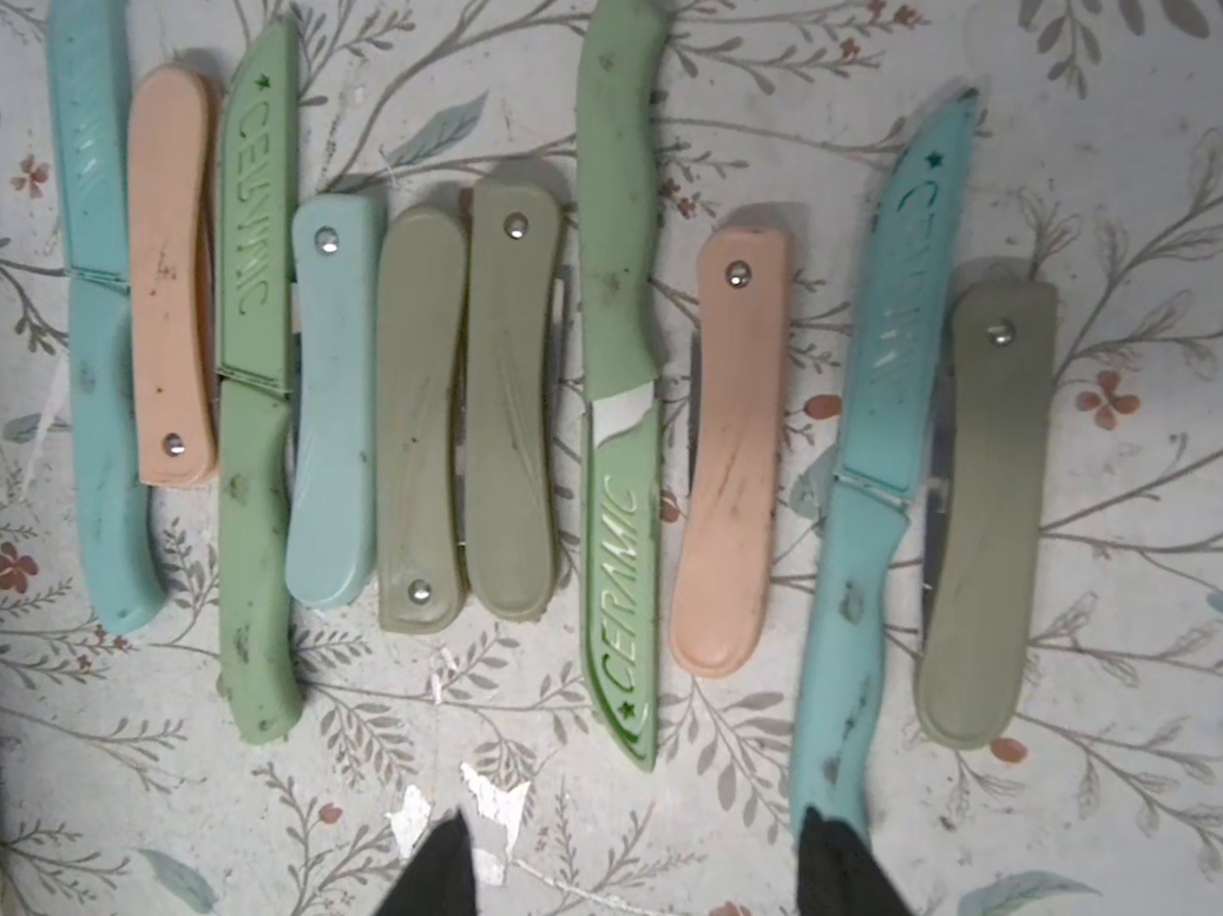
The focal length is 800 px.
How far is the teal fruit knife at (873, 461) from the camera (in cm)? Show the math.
Real size ~ 2.0 cm
Endpoints: (836, 456), (921, 469)
Size in the image = sqrt((921 - 836)**2 + (469 - 456)**2) = 86 px
Depth = focal length * real size / size in the image = 800 * 2.0 / 86 = 18.6 cm
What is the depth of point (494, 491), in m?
0.194
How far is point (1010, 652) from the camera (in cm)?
17.9
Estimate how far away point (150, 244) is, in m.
0.201
